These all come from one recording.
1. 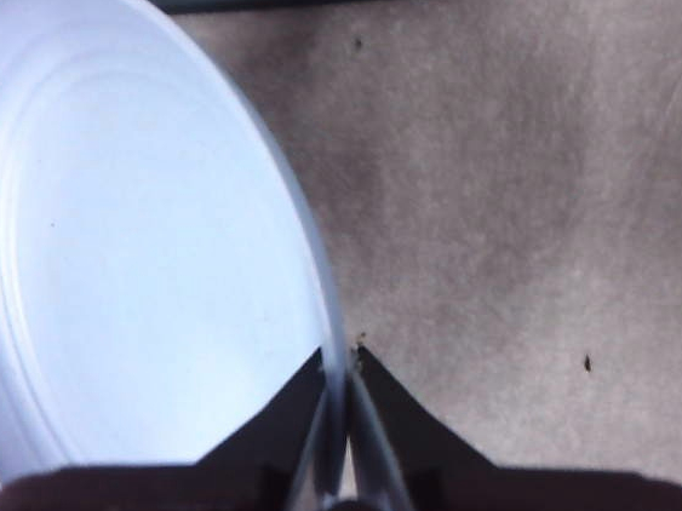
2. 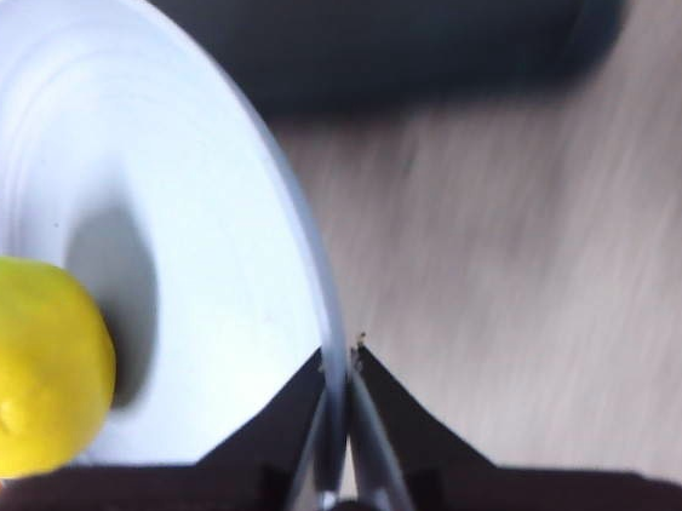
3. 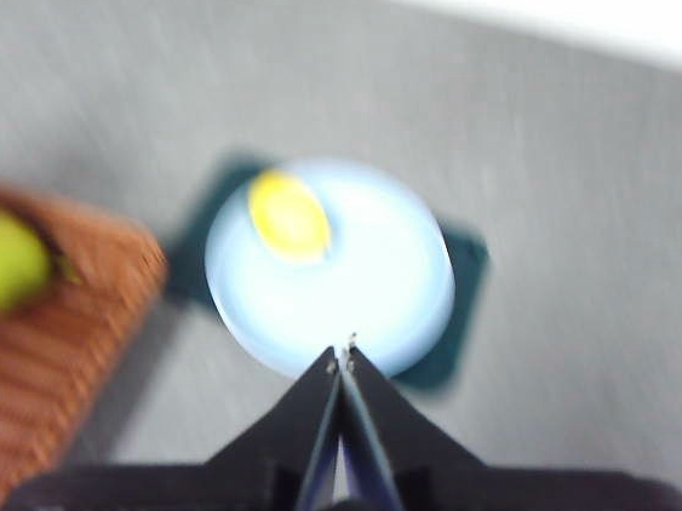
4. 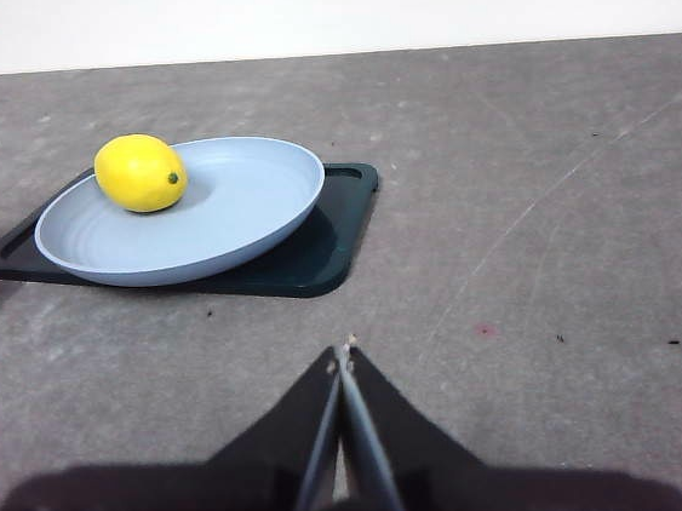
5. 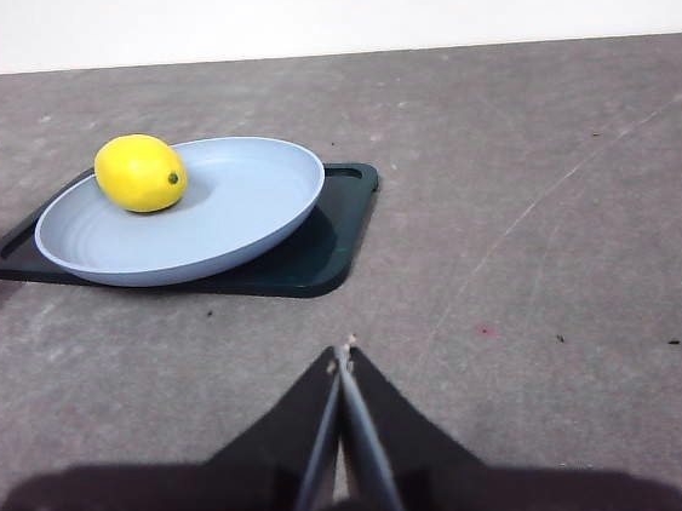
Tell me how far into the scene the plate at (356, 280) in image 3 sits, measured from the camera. Estimated at 45.9cm.
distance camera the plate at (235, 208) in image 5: 40.3cm or so.
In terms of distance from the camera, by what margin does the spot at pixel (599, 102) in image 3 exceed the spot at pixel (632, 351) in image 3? Just about 15.5cm.
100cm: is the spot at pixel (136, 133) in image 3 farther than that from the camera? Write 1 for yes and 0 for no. 0
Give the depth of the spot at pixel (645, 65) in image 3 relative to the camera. Depth: 63.2cm.
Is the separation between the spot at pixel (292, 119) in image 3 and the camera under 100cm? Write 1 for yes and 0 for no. 1
